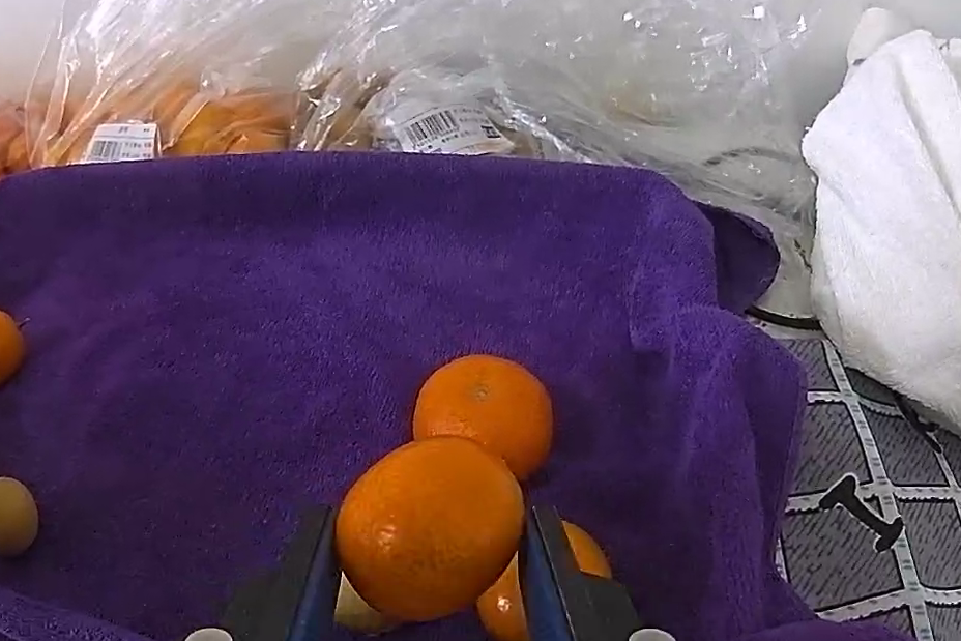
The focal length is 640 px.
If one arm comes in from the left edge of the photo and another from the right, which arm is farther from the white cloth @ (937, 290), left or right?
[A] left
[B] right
A
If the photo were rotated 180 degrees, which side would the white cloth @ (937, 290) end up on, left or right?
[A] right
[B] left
B
